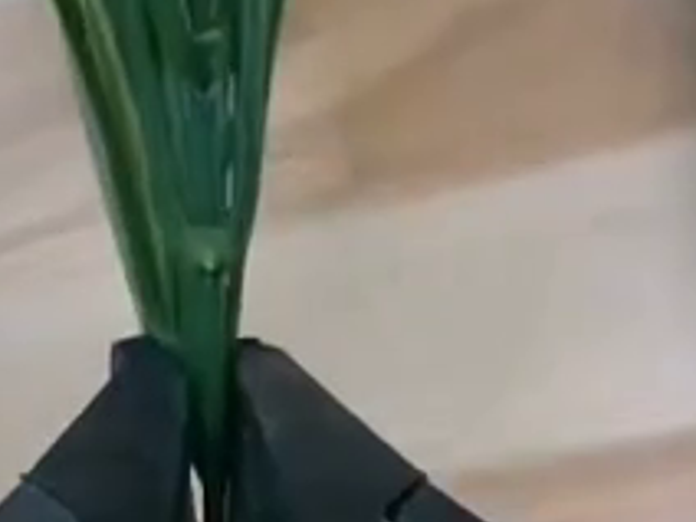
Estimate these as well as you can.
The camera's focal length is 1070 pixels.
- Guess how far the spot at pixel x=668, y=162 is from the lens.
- 15.6 cm
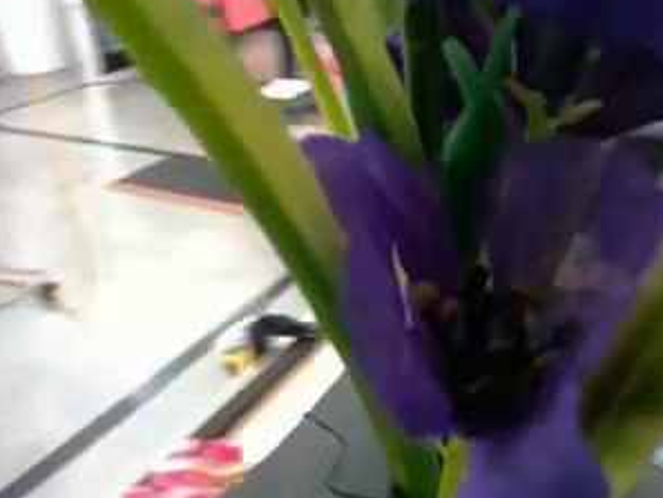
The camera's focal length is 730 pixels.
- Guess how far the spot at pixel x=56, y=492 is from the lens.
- 187.7 cm
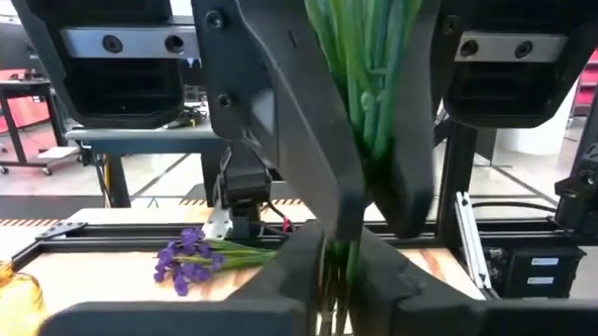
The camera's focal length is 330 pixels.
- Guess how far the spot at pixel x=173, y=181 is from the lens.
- 320.1 cm
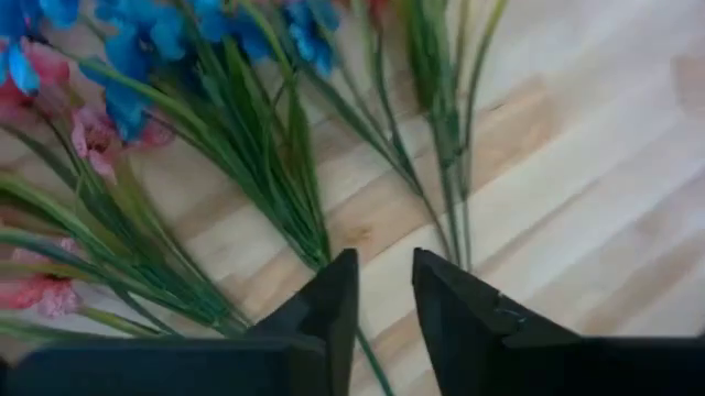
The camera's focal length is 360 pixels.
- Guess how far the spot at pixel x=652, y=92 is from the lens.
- 24.1 cm
